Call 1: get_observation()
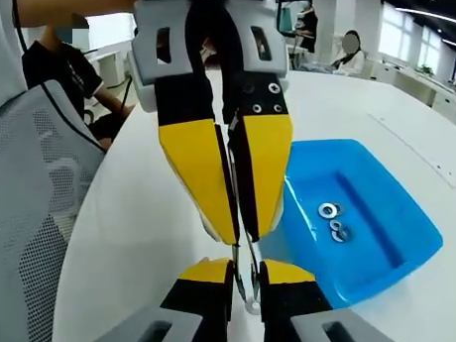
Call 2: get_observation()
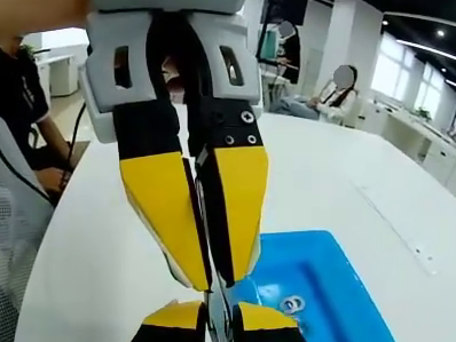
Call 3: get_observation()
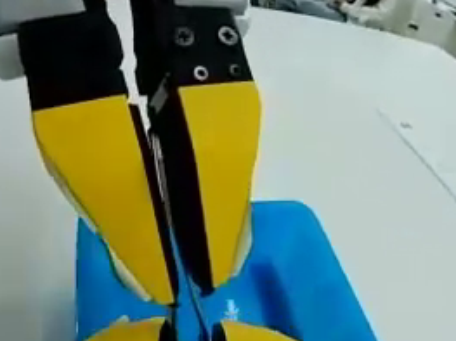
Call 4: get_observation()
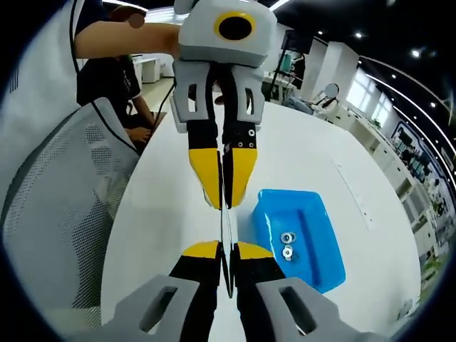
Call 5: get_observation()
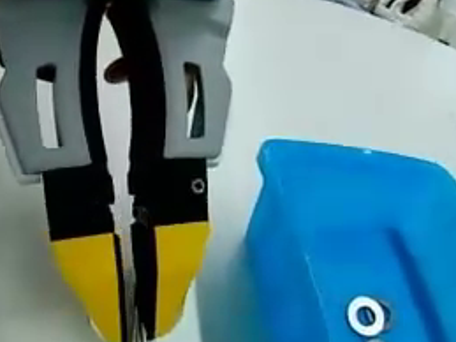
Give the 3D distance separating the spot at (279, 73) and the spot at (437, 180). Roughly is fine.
~207 mm
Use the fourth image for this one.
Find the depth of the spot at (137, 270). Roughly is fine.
~143 mm
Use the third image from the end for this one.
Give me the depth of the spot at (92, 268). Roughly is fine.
~153 mm
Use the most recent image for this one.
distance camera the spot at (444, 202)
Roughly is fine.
~187 mm
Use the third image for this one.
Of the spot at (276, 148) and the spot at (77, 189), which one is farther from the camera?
the spot at (276, 148)
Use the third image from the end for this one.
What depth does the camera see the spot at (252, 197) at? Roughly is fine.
~276 mm
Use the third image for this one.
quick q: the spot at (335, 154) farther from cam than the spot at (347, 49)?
no
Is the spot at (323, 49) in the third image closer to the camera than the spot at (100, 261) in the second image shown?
no
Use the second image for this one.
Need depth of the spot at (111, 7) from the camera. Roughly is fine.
~86 mm
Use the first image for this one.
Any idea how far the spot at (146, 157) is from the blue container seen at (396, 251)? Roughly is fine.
~335 mm
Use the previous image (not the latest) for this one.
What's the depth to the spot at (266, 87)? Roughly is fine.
~2048 mm
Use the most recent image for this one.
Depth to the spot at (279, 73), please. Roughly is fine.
~360 mm
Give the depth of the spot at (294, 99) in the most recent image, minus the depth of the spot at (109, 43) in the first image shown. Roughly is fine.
-3131 mm
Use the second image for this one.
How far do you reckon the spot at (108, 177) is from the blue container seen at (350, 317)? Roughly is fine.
~395 mm
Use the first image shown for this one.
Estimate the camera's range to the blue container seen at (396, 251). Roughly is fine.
~147 mm
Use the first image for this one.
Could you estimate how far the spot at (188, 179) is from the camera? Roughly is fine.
~72 mm
